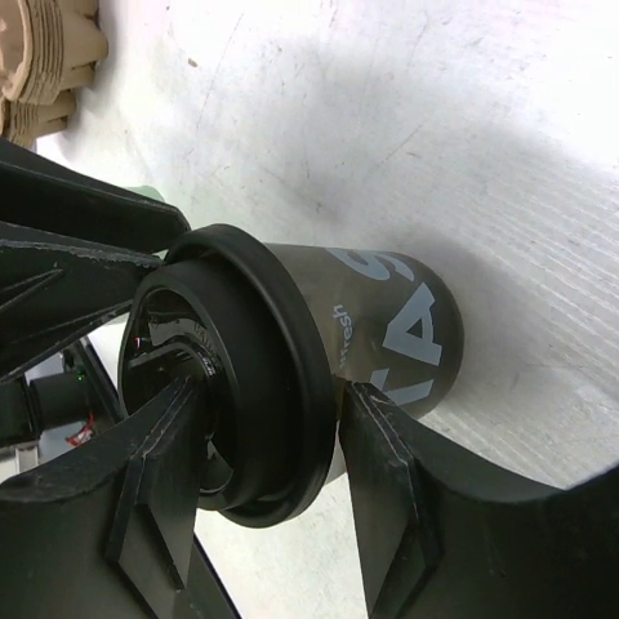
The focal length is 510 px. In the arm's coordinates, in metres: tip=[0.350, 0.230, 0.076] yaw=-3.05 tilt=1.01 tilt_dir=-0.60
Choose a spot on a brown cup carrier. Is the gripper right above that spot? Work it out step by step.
Brown cup carrier: at (38, 50)
Spot straight below the gripper: (435, 317)
Offset right in the picture ≈ -0.330 m
Offset up in the picture ≈ 0.136 m
Picture right, in the arm's axes = (cos(yaw), sin(yaw)) = (cos(-3.05), sin(-3.05)) = (-0.996, -0.091)
Picture up, in the arm's axes = (-sin(yaw), cos(yaw)) = (0.091, -0.996)
Move = offset right × picture right + offset up × picture up = -0.330 × (-0.996, -0.091) + 0.136 × (0.091, -0.996) = (0.341, -0.105) m
Target = tip + move = (0.350, 0.230) + (0.341, -0.105) = (0.691, 0.125) m
Length of the move = √(0.341² + (-0.105)²) = 0.357 m
Lined up (within 0.02 m)? 0.357 ≥ 0.02, so no
